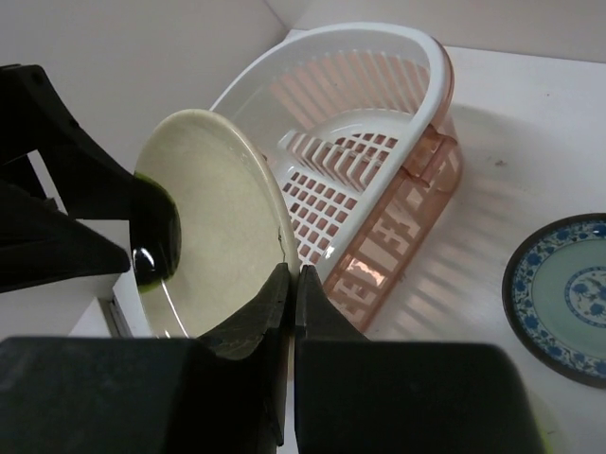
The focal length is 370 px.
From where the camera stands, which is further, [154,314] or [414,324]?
[414,324]

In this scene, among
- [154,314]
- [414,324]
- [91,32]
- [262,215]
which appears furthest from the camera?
[91,32]

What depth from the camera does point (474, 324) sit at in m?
0.370

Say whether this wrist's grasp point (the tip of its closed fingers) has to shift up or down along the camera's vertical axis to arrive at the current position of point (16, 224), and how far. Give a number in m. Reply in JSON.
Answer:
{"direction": "up", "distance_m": 0.019}

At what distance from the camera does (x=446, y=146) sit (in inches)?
11.98

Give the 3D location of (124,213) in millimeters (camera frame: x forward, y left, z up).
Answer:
(246, 124, 7)

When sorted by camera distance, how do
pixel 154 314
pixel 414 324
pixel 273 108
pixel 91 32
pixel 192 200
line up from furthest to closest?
1. pixel 91 32
2. pixel 273 108
3. pixel 414 324
4. pixel 154 314
5. pixel 192 200

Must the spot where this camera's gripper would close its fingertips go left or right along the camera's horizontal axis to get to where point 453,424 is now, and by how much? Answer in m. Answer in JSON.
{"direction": "right", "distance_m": 0.017}

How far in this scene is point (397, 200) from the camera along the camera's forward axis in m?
0.337

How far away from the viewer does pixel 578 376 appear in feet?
0.990

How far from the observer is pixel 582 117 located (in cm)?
38.9

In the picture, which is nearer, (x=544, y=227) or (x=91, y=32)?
(x=544, y=227)

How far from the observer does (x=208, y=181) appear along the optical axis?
0.621 ft

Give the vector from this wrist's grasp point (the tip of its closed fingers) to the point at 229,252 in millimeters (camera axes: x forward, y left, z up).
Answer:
(43, 36, 5)

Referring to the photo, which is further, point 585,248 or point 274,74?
point 274,74

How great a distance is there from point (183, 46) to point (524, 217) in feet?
2.204

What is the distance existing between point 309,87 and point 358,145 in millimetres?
108

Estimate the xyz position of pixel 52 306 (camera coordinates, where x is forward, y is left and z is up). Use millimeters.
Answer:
(783, 551, -176)

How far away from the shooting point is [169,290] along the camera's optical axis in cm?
22.4

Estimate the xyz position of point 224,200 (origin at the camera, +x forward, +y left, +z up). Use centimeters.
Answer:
(18.6, 4.3, 1.2)

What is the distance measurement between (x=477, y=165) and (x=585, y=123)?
111mm

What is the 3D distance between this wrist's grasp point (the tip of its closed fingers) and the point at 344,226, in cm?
15.9

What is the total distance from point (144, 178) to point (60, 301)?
2.450ft

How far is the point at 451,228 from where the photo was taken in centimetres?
42.4

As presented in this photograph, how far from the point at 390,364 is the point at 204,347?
1.8 centimetres

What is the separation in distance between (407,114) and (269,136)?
21.1 cm

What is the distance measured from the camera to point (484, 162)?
0.433 metres
